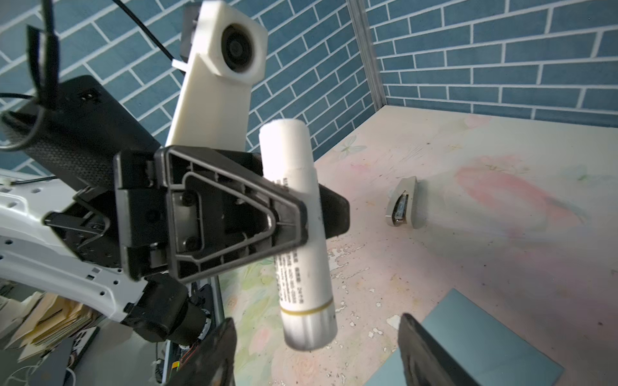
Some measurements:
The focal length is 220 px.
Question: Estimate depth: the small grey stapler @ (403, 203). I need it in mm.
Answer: I'd estimate 409 mm.

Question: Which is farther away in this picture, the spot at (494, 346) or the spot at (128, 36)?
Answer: The spot at (128, 36).

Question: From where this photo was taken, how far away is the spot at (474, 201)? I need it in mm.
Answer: It's 375 mm away.

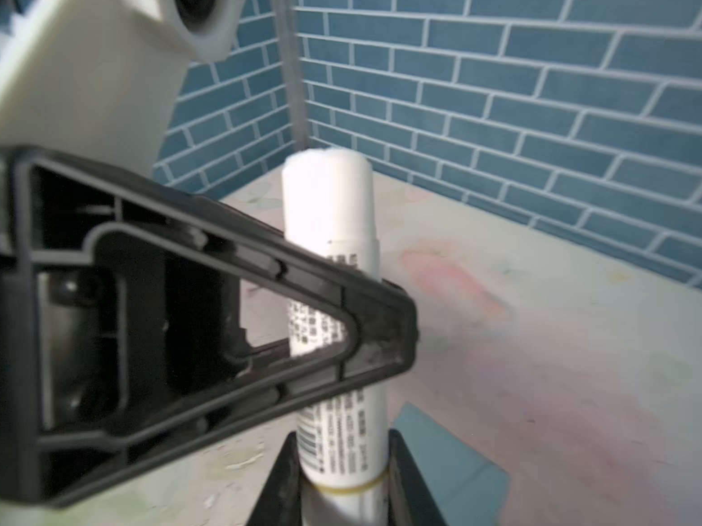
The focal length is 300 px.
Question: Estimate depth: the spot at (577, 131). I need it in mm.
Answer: I'd estimate 447 mm.

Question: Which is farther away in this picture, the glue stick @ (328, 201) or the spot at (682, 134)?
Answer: The spot at (682, 134).

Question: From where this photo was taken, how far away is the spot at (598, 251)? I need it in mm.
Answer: It's 509 mm away.

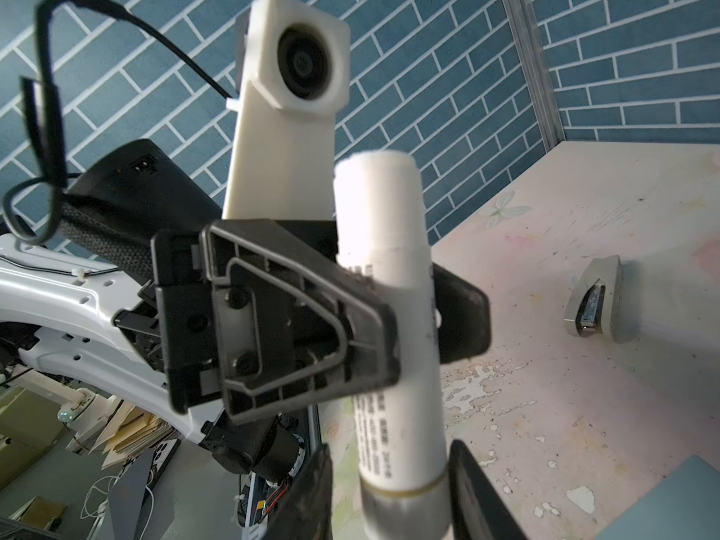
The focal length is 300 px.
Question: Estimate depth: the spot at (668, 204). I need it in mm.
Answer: I'd estimate 386 mm.

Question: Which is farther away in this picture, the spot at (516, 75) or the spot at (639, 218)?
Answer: The spot at (516, 75).

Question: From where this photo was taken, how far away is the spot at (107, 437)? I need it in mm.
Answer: It's 759 mm away.

